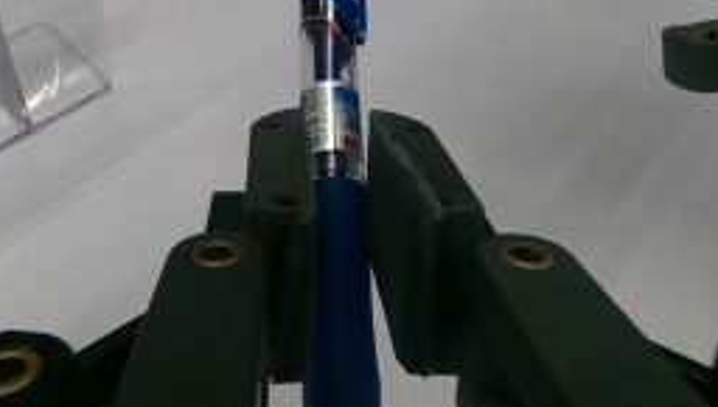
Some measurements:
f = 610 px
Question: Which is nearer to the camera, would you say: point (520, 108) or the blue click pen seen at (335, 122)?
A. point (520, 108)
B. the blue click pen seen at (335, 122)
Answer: B

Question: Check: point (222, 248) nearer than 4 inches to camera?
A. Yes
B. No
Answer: A

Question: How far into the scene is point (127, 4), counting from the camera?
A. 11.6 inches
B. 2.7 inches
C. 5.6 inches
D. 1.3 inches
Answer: A

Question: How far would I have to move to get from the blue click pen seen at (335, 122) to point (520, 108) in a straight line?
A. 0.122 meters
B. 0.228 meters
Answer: B

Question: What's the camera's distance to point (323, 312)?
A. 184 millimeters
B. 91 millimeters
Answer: B

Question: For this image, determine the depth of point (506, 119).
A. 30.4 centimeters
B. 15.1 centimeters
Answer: A

